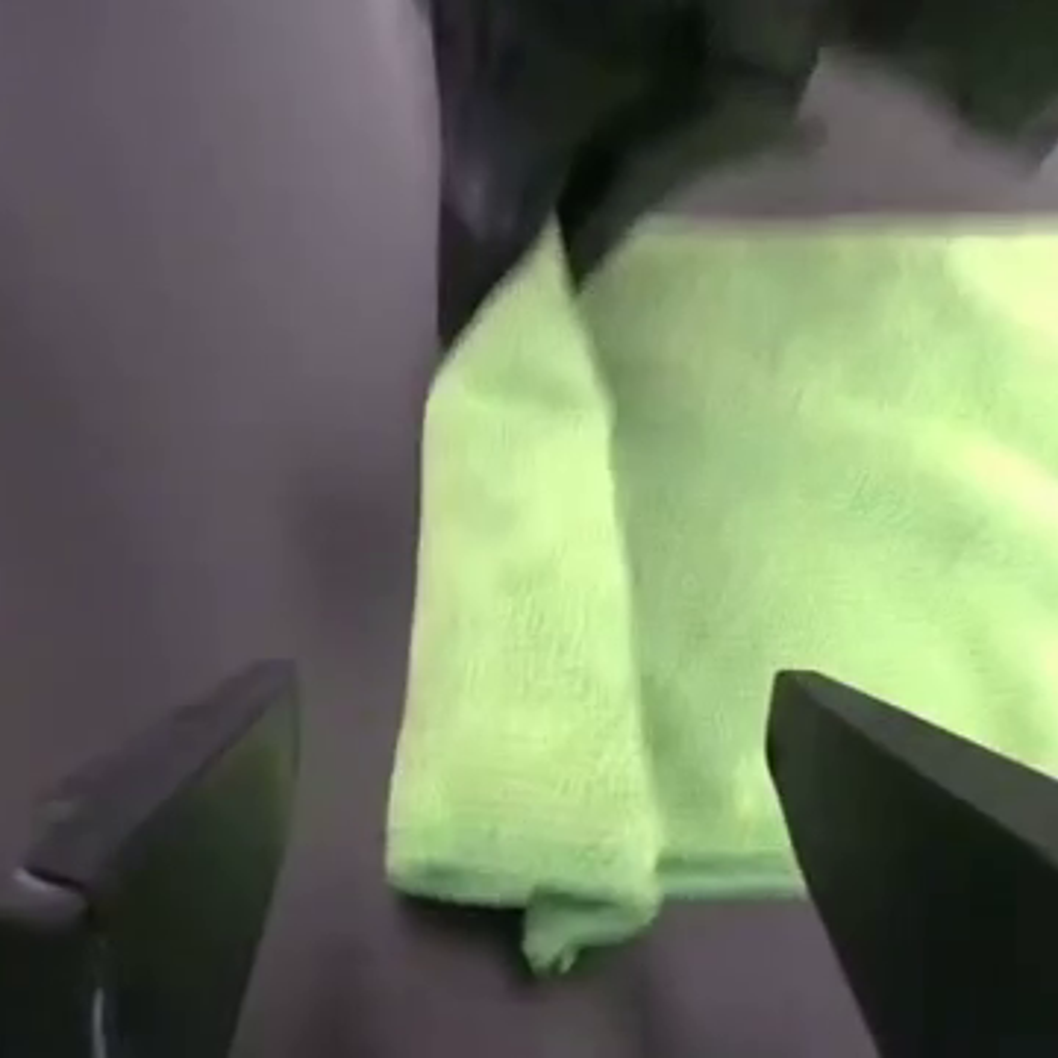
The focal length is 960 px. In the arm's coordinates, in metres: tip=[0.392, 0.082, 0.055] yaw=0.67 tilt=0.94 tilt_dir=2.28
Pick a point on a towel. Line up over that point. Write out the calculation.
Towel: pixel (524, 853)
Spot straight below the gripper: (541, 827)
Error right in the picture ≈ -0.002 m
Error up in the picture ≈ -0.005 m
Picture right, in the arm's axes = (cos(yaw), sin(yaw)) = (cos(0.67), sin(0.67)) = (0.784, 0.621)
Picture up, in the arm's axes = (-sin(yaw), cos(yaw)) = (-0.621, 0.784)
Move = error right * picture right + error up * picture up = -0.002 * (0.784, 0.621) + (-0.005) * (-0.621, 0.784) = (0.002, -0.005) m
New position = tip + move = (0.392, 0.082) + (0.002, -0.005) = (0.394, 0.077) m
Distance to move = sqrt(0.002^2 + (-0.005)^2) = 0.005 m
Lined up to begin with (within 0.02 m)? 0.005 < 0.02, so yes
